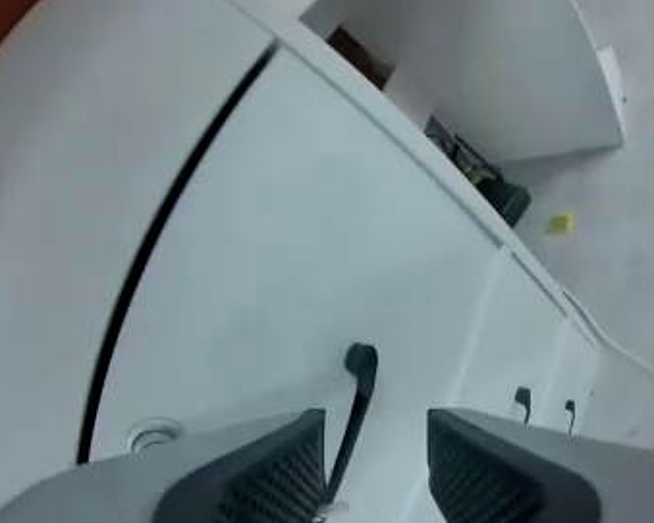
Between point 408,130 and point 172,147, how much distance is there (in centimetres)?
10.0

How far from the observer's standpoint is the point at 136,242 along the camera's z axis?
0.08 m

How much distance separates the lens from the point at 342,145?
116 millimetres

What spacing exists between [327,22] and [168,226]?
2.308ft

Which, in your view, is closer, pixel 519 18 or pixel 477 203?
pixel 477 203

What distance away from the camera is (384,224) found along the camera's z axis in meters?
0.13

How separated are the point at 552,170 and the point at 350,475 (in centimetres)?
85.0

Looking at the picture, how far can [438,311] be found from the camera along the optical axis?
14.9 cm

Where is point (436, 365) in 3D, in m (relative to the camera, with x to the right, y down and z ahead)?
(0.061, 0.060, 0.151)

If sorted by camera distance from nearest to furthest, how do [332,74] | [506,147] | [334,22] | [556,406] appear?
[332,74]
[556,406]
[334,22]
[506,147]

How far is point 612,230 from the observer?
44.3cm

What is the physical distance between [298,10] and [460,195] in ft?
0.41

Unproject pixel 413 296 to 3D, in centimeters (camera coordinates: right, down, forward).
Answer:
(4.3, 1.7, 13.9)

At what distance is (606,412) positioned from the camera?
13.20 inches

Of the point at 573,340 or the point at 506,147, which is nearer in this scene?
the point at 573,340

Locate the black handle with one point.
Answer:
(354, 412)

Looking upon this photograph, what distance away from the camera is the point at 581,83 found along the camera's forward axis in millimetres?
414

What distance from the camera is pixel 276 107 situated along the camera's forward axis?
0.332 feet
